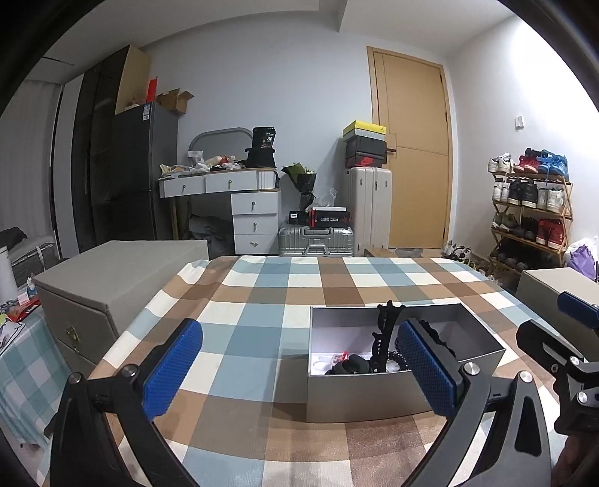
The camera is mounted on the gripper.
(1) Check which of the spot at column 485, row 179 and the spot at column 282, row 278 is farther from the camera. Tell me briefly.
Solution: The spot at column 485, row 179 is deeper.
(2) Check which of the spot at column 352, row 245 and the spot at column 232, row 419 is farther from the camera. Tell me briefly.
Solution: The spot at column 352, row 245 is deeper.
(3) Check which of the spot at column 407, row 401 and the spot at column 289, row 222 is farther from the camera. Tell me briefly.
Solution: The spot at column 289, row 222 is deeper.
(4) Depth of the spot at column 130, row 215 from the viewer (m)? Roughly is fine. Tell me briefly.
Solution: It's about 1.6 metres away.
